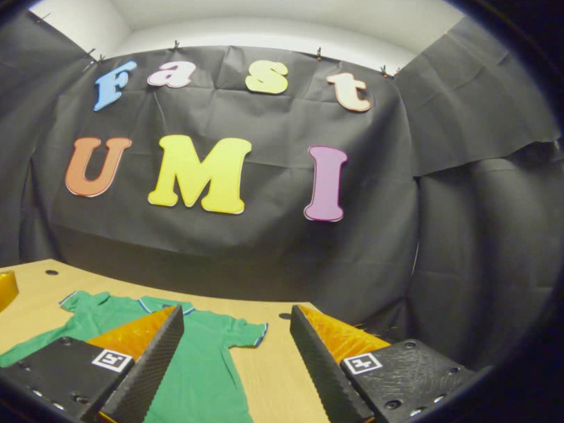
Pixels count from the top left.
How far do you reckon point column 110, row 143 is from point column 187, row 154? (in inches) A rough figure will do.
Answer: I get 14 inches.
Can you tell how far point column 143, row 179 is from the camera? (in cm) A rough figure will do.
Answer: It's roughly 69 centimetres from the lens.
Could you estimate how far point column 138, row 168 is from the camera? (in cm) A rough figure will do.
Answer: Approximately 69 centimetres.
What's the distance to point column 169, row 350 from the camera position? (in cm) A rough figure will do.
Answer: Roughly 9 centimetres from the viewpoint.
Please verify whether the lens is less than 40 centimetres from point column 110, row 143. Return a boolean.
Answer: False
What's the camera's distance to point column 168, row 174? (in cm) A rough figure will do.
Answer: About 71 centimetres from the camera.
